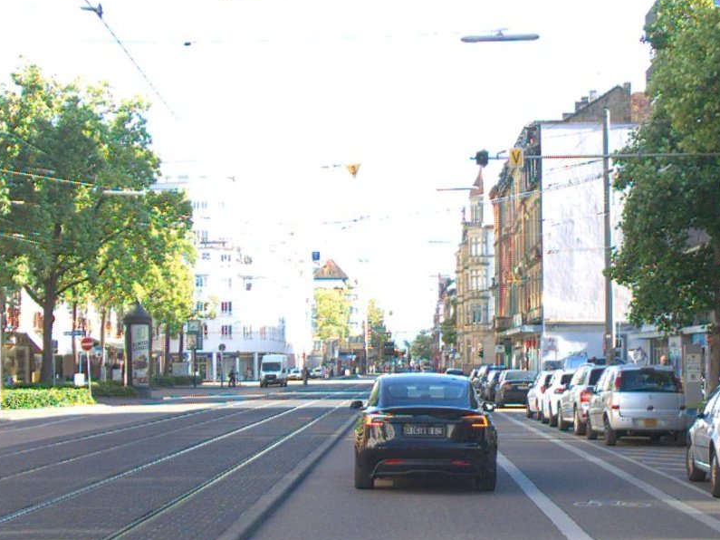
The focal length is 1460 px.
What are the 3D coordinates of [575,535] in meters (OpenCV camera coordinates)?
(2.10, 2.46, 14.01)

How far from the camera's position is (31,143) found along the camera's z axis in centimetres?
7165

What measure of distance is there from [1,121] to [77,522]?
57019mm

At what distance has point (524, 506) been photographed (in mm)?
17072

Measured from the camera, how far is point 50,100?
7143 centimetres

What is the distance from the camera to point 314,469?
22.7 metres

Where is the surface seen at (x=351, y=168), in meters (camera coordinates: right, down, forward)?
(-0.16, -2.08, 31.65)

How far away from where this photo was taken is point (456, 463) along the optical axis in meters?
17.7

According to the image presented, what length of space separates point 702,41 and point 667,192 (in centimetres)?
1599

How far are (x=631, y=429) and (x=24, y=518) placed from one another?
55.3 ft

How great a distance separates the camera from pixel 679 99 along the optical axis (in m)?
30.6

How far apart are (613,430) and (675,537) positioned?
1607 centimetres

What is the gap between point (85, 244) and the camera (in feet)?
255

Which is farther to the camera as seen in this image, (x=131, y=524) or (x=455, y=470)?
(x=455, y=470)

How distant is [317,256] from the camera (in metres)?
56.9

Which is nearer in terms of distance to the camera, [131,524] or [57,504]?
[131,524]

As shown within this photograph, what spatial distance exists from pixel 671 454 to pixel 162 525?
1504cm

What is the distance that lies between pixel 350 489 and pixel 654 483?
4.52m

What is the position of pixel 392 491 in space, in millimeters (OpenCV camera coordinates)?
(427, 2764, 19012)

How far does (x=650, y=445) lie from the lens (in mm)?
30542
